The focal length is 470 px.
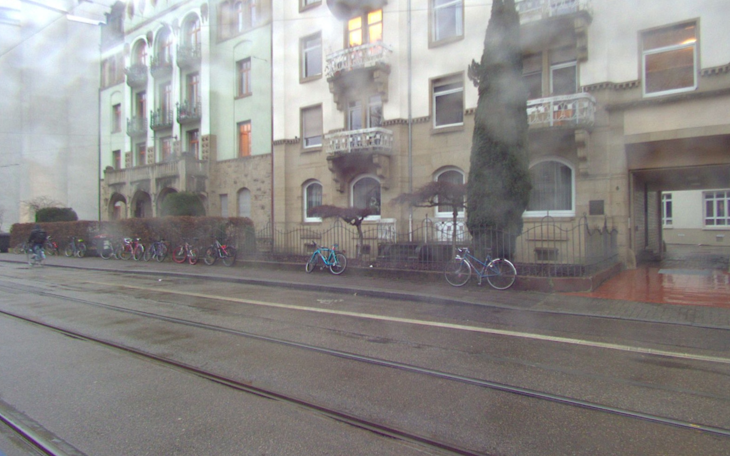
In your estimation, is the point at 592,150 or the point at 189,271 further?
the point at 189,271

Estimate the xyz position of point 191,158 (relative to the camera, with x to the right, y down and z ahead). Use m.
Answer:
(-9.81, -3.81, 25.96)

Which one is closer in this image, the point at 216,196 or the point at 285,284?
the point at 285,284

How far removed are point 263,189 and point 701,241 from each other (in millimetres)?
30300

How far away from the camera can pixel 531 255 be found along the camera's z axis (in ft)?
53.1

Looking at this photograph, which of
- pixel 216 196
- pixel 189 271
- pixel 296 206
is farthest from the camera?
pixel 216 196

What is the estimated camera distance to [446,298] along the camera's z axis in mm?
9988

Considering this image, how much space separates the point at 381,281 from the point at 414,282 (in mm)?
906

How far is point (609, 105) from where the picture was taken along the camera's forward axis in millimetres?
14879

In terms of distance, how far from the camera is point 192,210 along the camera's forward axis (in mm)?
21603

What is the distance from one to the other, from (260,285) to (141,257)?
10783 mm

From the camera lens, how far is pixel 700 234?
33.1 meters

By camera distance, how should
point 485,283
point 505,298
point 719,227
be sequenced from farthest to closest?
point 719,227 → point 485,283 → point 505,298

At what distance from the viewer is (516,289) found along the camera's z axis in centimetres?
1083

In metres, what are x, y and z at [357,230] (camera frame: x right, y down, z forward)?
(-0.36, 0.09, 20.68)

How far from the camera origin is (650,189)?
67.7 feet

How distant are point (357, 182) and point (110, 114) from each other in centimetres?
2474

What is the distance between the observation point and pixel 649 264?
16.7 meters

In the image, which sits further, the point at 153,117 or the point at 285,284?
the point at 153,117

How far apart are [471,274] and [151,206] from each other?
25.8 meters

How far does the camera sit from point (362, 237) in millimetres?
17804

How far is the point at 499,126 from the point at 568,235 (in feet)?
19.2

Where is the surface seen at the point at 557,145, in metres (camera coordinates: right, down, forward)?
(6.43, -2.70, 15.68)
